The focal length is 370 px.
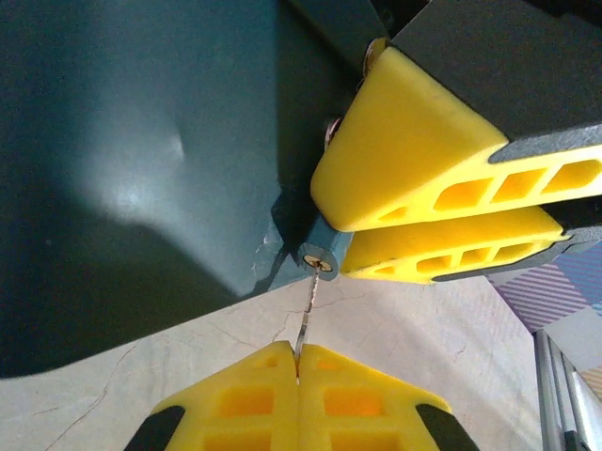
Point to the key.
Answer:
[308, 305]

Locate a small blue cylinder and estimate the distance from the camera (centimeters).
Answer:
[324,256], 9.1 centimeters

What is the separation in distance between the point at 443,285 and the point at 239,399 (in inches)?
15.17

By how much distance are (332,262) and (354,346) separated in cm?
17.4

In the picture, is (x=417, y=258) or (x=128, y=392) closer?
(x=417, y=258)

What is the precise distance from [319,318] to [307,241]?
158 mm

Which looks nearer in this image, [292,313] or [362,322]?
[292,313]

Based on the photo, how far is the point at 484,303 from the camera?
1.539ft

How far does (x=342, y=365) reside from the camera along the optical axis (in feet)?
0.257

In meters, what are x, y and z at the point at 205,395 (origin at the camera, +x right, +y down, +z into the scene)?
(-0.017, 0.031, 0.068)

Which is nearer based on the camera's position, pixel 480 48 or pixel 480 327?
pixel 480 48

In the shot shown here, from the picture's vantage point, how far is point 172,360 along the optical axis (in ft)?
0.522

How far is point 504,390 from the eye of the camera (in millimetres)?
361

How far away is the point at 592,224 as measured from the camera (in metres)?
0.087

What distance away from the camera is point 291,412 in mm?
62

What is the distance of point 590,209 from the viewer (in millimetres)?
86

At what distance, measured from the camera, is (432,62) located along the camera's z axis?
0.253 feet

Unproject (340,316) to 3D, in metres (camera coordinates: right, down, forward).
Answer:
(0.031, 0.062, 0.256)

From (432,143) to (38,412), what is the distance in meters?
0.143
